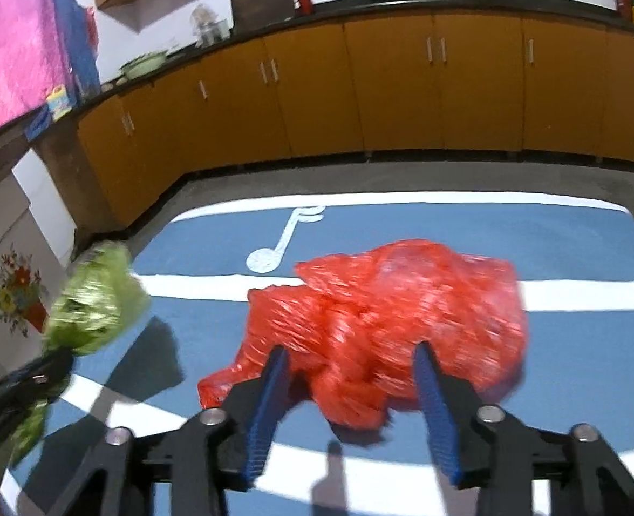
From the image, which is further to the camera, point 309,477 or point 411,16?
point 411,16

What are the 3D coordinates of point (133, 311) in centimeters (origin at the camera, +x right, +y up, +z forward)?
(-11.5, -3.2, 18.2)

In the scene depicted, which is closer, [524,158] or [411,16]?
[411,16]

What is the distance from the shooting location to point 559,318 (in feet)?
0.554

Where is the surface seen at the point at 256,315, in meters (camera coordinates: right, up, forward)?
(-0.034, -0.031, 0.180)

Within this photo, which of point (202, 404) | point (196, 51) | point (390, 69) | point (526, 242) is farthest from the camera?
point (196, 51)

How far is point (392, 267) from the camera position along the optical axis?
17.5cm

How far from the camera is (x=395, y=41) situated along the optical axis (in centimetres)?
113.1

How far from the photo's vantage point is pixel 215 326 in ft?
0.784

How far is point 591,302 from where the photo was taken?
0.554ft

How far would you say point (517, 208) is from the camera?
26.5cm

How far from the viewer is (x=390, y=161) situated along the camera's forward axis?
152.6 centimetres

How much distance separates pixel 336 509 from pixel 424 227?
0.728 feet

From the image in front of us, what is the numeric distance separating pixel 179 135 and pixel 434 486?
78.63 inches

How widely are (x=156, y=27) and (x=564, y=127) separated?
2.616m

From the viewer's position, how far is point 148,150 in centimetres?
159.5

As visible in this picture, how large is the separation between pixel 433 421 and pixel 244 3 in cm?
221.4

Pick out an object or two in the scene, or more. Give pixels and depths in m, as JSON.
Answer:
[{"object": "crumpled red plastic bag", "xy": [396, 295], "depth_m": 0.161}, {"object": "green bag", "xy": [94, 295], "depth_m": 0.175}]
